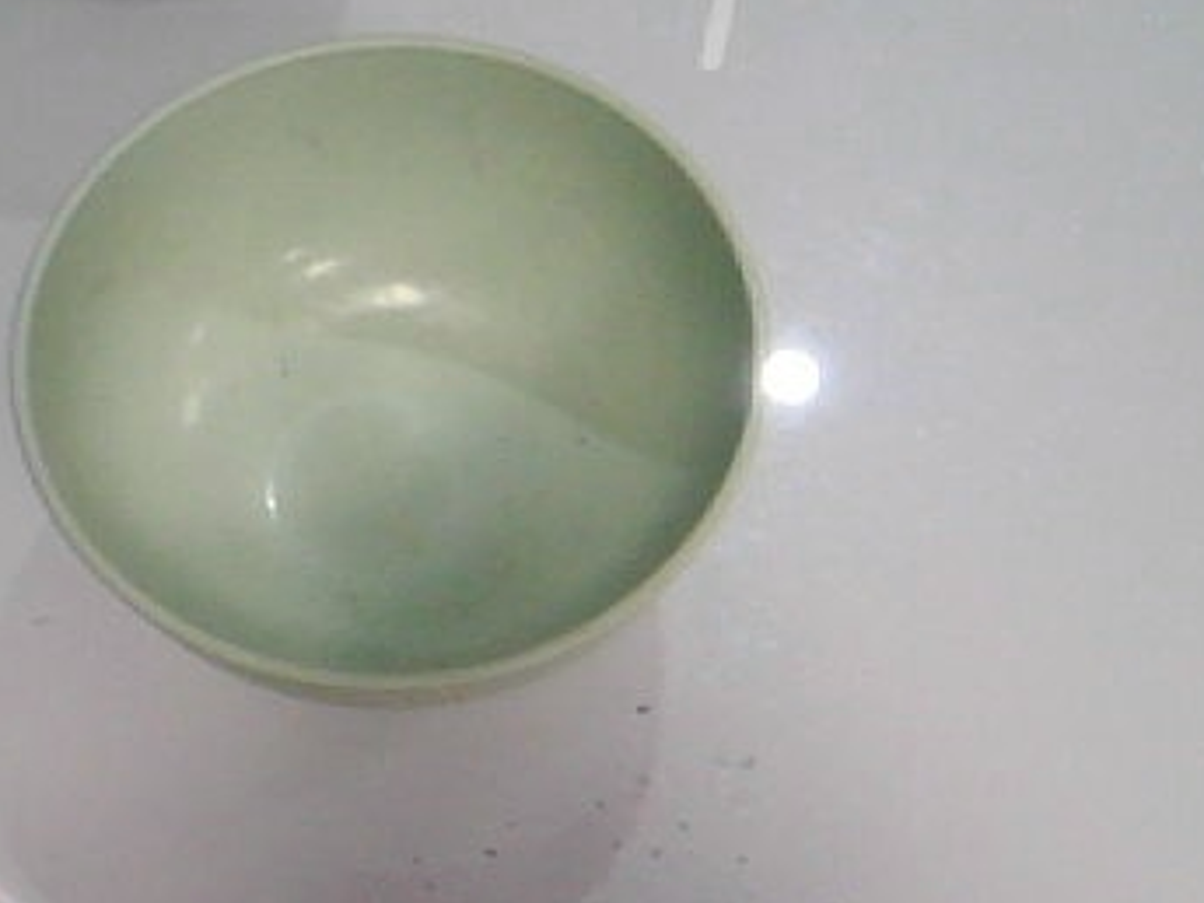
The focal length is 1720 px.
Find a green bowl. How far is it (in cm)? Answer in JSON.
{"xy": [386, 330], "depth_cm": 35.7}
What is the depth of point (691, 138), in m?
0.402
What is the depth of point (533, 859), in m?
0.337
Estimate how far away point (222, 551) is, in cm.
33.8
